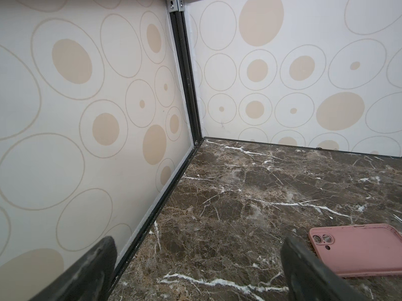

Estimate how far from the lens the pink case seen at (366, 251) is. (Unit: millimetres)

289 millimetres

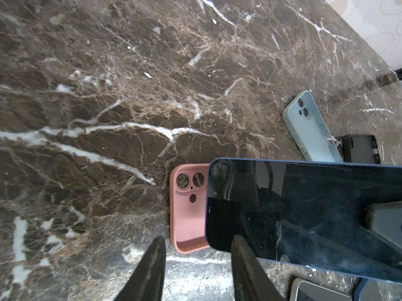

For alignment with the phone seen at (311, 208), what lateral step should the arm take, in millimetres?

right 82 millimetres

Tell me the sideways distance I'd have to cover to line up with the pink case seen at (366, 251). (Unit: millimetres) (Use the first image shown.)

right 292 millimetres

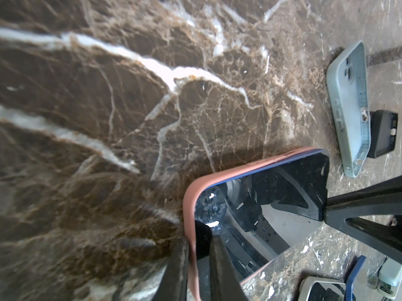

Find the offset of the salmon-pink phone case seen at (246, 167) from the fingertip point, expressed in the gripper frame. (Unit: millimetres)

right 31 millimetres, then up 31 millimetres, then forward 28 millimetres

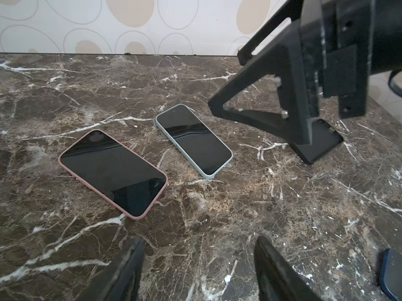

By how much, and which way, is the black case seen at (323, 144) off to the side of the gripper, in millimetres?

right 286 millimetres

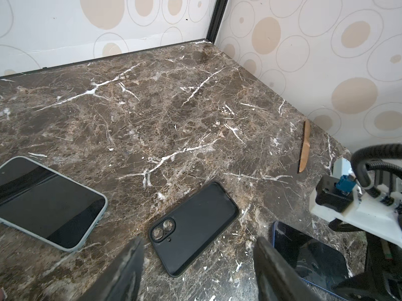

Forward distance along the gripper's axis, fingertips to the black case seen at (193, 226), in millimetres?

129 millimetres

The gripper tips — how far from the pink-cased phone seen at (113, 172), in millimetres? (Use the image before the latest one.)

199 millimetres

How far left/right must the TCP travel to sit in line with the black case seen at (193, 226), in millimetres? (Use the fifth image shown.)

left 4 millimetres

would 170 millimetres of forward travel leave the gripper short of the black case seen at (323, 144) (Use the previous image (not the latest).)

yep

